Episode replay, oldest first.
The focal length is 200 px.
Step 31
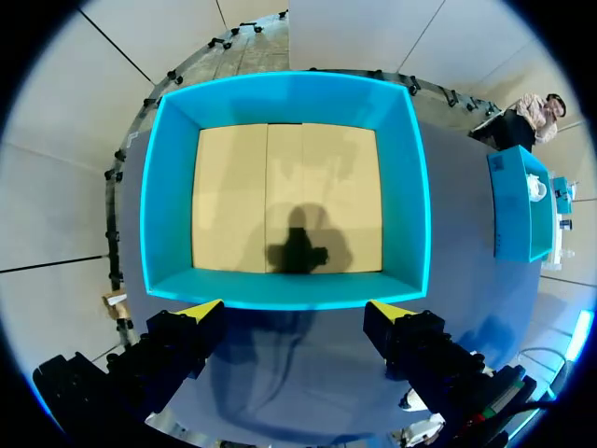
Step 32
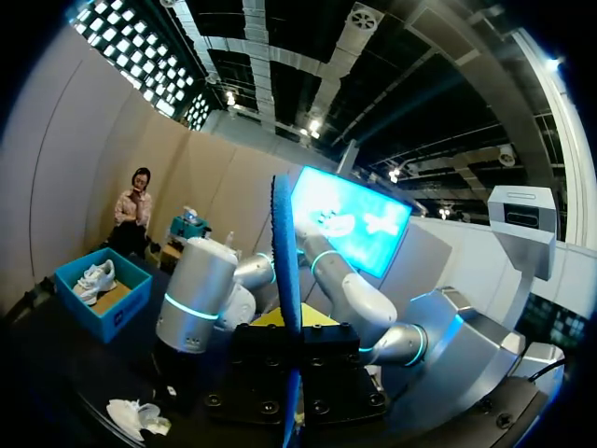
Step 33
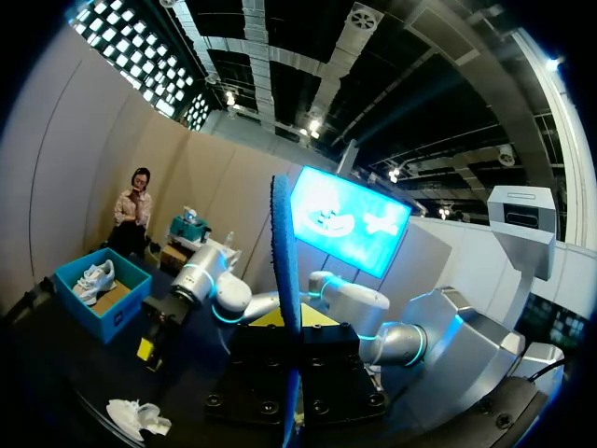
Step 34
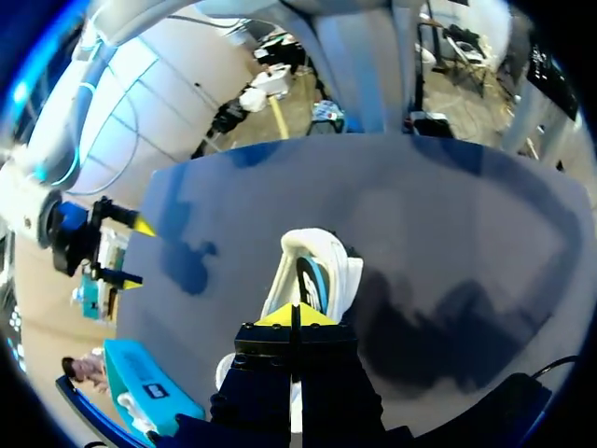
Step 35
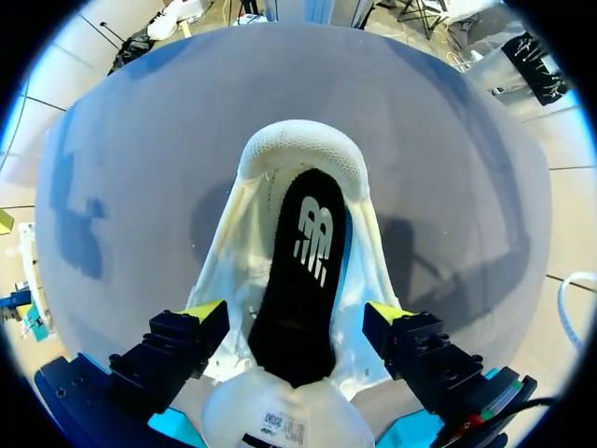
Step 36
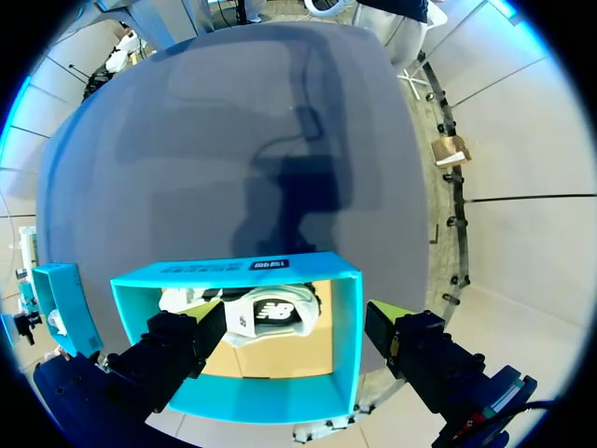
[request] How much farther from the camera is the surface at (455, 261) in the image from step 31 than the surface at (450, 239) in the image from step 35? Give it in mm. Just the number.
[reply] 167
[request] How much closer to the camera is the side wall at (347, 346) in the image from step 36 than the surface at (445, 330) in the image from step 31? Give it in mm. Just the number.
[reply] 85
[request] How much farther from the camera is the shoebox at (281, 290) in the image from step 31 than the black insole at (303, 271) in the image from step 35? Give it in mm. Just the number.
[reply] 108
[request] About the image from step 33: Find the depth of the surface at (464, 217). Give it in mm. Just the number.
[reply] 5796
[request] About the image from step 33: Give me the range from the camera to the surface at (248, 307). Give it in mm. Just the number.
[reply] 493
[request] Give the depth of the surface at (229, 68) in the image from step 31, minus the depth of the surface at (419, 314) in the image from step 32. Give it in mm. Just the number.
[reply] 687
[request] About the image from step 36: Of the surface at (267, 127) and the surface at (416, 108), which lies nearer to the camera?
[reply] surface at (267, 127)
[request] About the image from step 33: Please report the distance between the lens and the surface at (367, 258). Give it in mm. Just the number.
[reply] 1550
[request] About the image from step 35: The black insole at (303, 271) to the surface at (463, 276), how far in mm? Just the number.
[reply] 219
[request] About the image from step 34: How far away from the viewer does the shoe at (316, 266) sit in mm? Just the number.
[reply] 177
